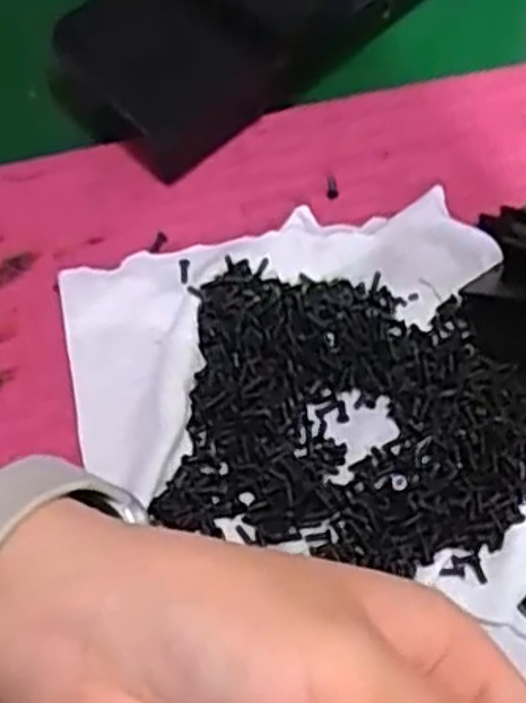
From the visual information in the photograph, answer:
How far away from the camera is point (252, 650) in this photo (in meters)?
0.184

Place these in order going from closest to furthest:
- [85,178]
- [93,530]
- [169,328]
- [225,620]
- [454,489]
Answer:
[225,620], [93,530], [454,489], [169,328], [85,178]

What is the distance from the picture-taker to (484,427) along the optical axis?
0.302 meters

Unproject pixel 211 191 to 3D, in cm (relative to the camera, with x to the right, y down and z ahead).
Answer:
(-1.8, -5.6, 36.2)

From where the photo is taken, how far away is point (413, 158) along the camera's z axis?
1.217 feet

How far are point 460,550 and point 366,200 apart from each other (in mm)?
139

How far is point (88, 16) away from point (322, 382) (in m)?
0.171

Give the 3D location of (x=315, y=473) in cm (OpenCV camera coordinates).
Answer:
(1.7, 3.8, 29.8)

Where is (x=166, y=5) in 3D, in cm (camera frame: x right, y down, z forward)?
(-3.6, -12.8, 38.8)

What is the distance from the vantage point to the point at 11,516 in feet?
0.720

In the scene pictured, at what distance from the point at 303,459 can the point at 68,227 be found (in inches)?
4.77

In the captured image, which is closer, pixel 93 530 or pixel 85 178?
pixel 93 530

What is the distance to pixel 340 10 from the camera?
392 mm

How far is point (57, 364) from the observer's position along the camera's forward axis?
324 mm

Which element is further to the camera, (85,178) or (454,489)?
(85,178)

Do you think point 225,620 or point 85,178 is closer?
point 225,620

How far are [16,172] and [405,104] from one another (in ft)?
0.483

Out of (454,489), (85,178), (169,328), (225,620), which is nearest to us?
(225,620)

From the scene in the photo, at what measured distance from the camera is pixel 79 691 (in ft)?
0.653

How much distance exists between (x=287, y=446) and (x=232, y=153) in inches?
4.84

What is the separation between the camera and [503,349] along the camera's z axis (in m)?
0.313

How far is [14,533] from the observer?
21.7cm

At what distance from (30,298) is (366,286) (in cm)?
11.4
